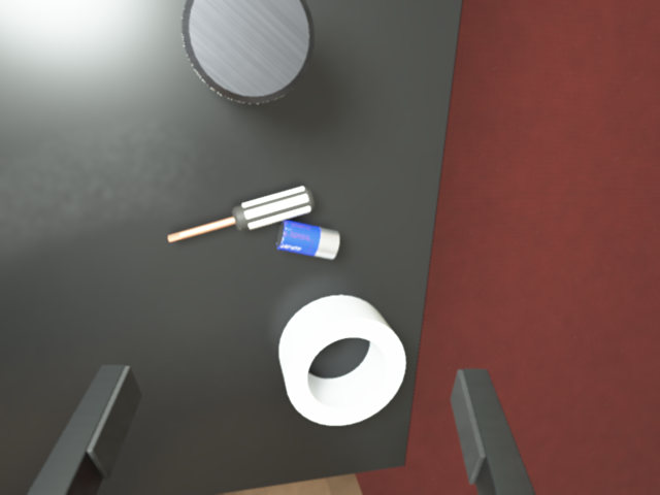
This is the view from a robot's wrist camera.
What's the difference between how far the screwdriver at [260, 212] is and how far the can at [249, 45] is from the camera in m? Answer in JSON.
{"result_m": 0.121}

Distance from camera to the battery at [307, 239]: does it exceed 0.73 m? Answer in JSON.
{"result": false}

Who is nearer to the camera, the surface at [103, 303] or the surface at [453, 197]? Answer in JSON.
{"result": "surface at [103, 303]"}

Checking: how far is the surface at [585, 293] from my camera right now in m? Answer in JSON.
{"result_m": 1.324}

